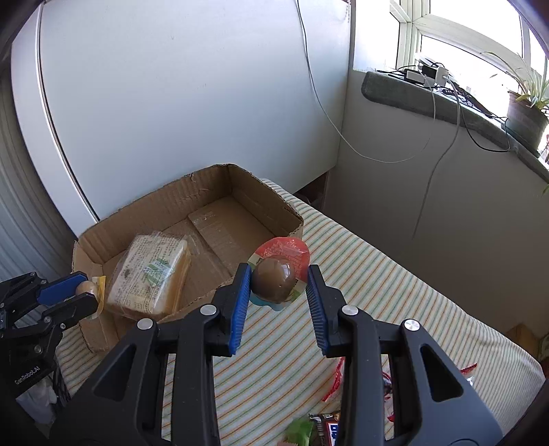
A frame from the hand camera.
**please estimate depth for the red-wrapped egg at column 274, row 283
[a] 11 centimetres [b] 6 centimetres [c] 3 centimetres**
[a] 11 centimetres

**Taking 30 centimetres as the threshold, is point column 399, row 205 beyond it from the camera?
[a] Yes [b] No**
[a] Yes

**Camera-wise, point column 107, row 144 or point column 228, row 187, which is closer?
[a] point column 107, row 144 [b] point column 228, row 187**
[a] point column 107, row 144

